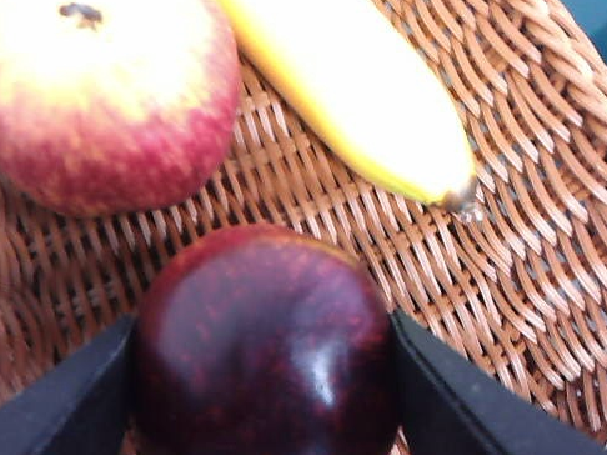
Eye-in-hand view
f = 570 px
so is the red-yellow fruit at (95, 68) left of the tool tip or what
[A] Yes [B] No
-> A
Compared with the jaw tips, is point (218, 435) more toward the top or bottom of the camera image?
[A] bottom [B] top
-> A
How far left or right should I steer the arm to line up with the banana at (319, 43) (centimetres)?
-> right: 1.4 cm
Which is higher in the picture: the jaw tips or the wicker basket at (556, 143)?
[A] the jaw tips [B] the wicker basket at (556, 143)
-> B
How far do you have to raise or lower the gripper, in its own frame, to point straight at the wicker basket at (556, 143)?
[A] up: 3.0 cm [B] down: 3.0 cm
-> A
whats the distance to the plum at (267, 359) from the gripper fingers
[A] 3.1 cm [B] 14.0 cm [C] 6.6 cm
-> A
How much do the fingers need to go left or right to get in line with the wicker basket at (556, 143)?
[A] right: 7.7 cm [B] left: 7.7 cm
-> A
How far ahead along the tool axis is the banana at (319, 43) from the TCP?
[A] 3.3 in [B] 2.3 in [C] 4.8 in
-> B
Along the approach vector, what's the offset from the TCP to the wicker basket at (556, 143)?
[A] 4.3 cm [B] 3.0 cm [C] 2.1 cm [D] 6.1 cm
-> A
